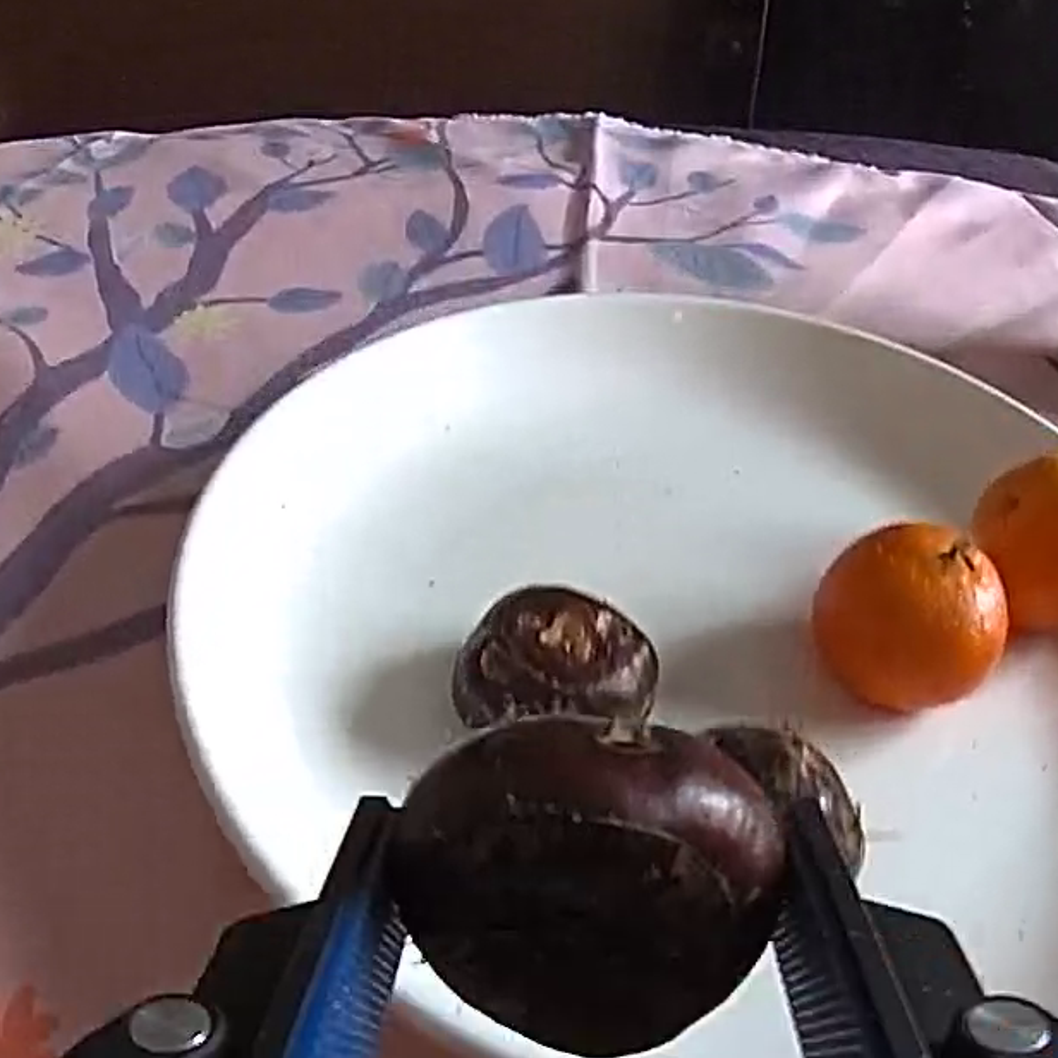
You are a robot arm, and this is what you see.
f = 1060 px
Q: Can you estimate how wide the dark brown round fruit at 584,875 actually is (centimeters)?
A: 4.0 centimeters
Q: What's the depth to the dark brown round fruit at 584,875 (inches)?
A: 3.9 inches
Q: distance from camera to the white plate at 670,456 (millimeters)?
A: 310 millimeters
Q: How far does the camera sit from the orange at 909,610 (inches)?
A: 8.9 inches
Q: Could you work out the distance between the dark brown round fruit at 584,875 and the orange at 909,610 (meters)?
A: 0.146 meters
